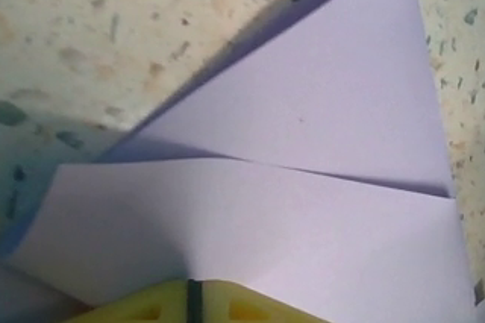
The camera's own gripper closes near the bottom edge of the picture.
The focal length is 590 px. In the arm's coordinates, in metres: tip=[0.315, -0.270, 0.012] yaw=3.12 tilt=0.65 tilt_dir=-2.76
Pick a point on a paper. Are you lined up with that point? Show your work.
Paper: pixel (308, 188)
Spot straight below the gripper: (186, 305)
Gap right in the image ≈ 0.024 m
Gap up in the image ≈ 0.016 m
Image right, in the arm's axes = (cos(yaw), sin(yaw)) = (cos(3.12), sin(3.12)) = (-1.000, 0.022)
Image up, in the arm's axes = (-sin(yaw), cos(yaw)) = (-0.022, -1.000)
Move = gap right × image right + gap up × image up = 0.024 × (-1.000, 0.022) + 0.016 × (-0.022, -1.000) = (-0.024, -0.015) m
Target = tip + move = (0.315, -0.270) + (-0.024, -0.015) = (0.291, -0.285) m
Length of the move = √((-0.024)² + (-0.015)²) = 0.028 m
Lined up (within 0.02 m)? 0.028 ≥ 0.02, so no
